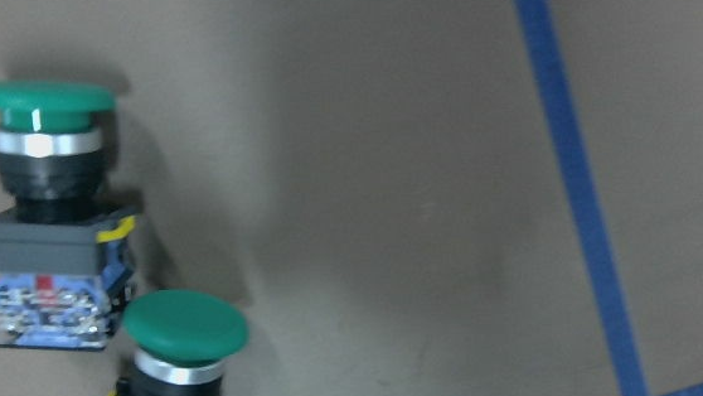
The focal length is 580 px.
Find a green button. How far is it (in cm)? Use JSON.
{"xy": [185, 328], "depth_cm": 17.8}
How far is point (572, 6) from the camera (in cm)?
18.6
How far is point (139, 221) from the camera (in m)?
0.199
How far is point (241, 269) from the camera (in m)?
0.204
